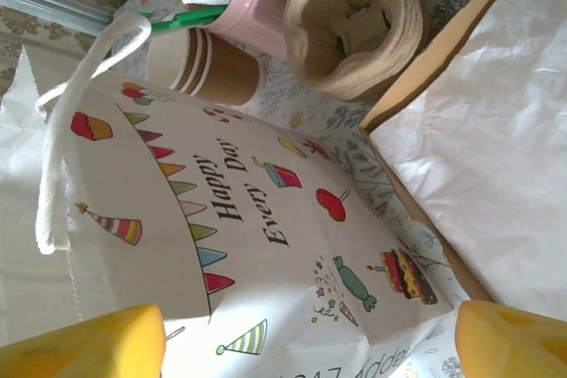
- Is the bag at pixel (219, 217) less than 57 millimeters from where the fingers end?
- Nope
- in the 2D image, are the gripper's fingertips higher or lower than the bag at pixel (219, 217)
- Lower
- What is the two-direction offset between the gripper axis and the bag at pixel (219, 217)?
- 44 millimeters left, 32 millimeters down
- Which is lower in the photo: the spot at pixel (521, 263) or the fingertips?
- The fingertips
